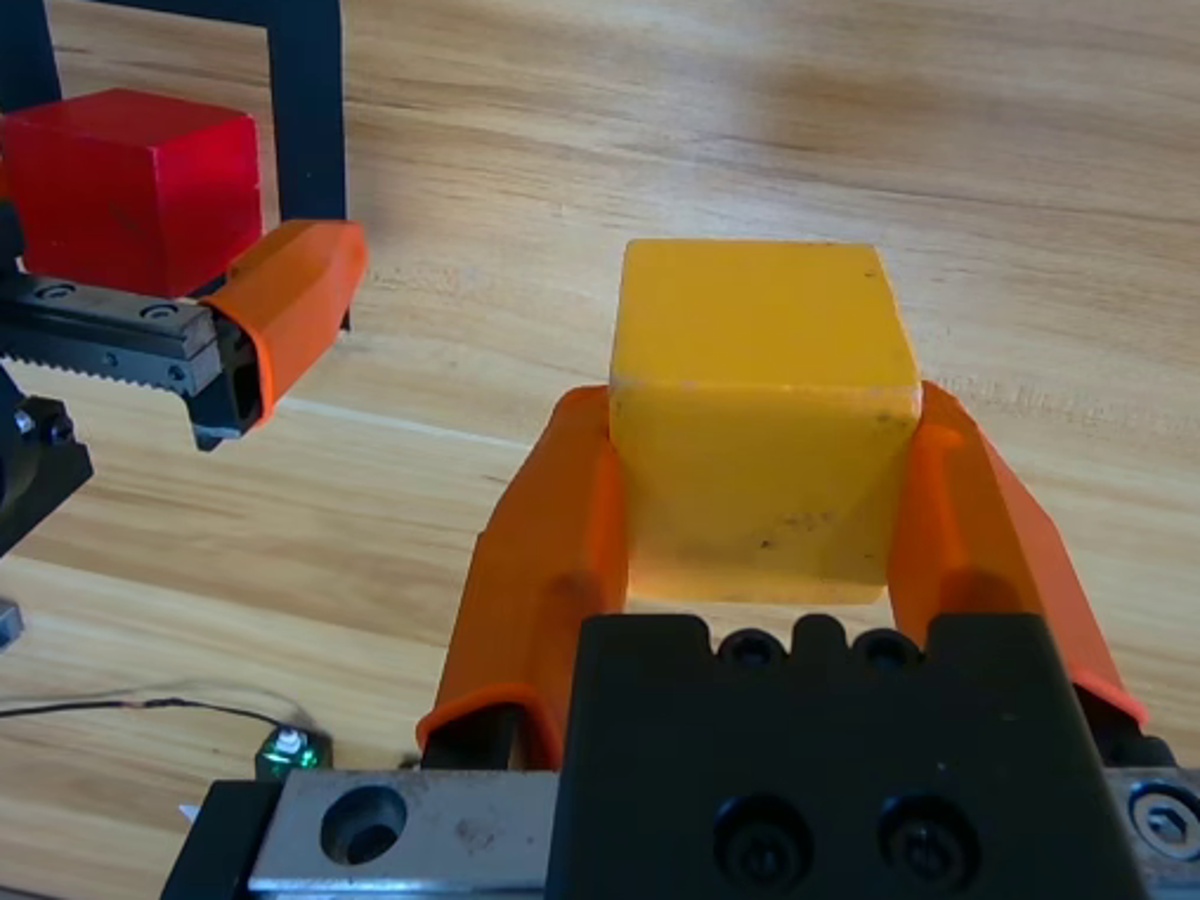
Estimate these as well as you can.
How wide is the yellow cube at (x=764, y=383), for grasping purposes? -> 4.1cm
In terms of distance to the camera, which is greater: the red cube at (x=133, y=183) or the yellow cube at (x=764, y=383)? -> the red cube
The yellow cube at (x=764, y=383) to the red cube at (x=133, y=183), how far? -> 17.5cm
